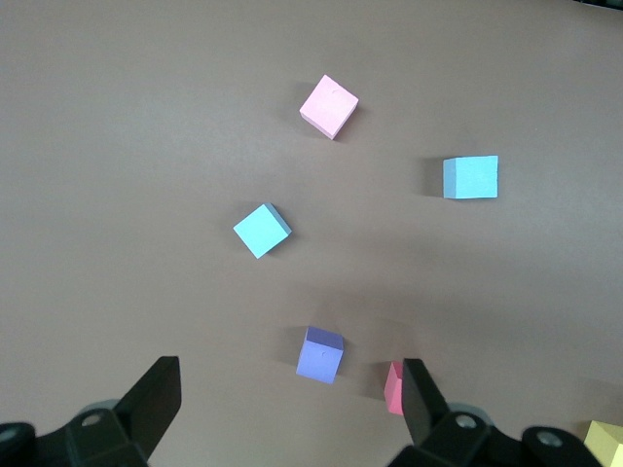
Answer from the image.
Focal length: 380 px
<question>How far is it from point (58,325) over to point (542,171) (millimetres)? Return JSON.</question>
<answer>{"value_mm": 860}</answer>
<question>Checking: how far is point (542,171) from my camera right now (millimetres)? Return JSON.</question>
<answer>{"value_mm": 595}</answer>
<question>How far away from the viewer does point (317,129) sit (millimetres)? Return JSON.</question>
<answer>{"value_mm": 601}</answer>
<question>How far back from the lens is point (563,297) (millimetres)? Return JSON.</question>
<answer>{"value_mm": 620}</answer>
